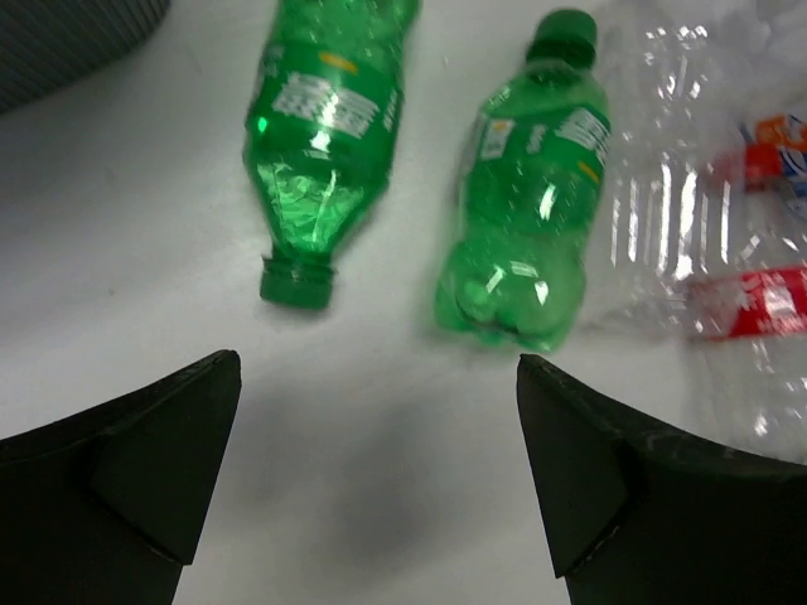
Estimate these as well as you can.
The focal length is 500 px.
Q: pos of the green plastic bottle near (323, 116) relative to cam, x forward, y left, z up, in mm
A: [176, 25, 68]
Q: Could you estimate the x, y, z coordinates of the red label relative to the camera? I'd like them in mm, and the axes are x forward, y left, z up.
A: [228, -171, 2]
